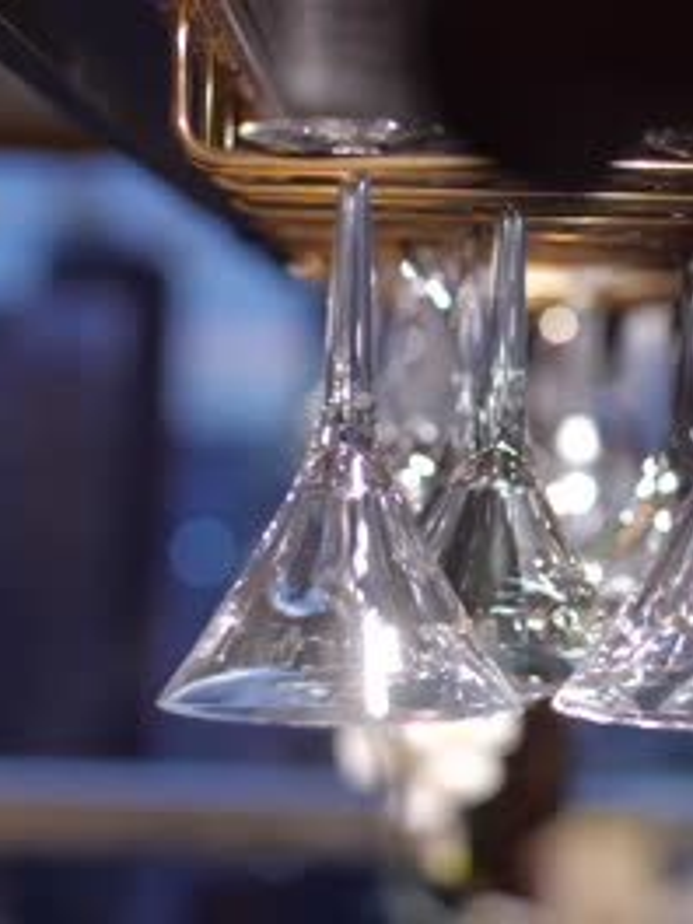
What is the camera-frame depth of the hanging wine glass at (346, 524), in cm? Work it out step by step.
Edges: (345, 181), (503, 713)
Actual span across the view ≈ 17.7 cm
Span in pixels = √((503 - 345)² + (713 - 181)²) = 555 px
Focal length ≈ 3960 px
Distance from the camera = focal length × actual span / span in pixels = 3960 × 17.7 / 555 = 126.3 cm
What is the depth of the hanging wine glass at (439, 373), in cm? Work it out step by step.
Edges: (434, 246), (420, 512)
Actual span across the view ≈ 11.1 cm
Span in pixels = √((434 - 420)² + (512 - 246)²) = 266 px
Distance from the camera = focal length × actual span / span in pixels = 3960 × 11.1 / 266 = 165.2 cm
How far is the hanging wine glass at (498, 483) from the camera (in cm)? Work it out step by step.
Edges: (497, 221), (580, 659)
Actual span across the view ≈ 15.5 cm
Span in pixels = √((580 - 497)² + (659 - 221)²) = 446 px
Distance from the camera = focal length × actual span / span in pixels = 3960 × 15.5 / 446 = 137.6 cm
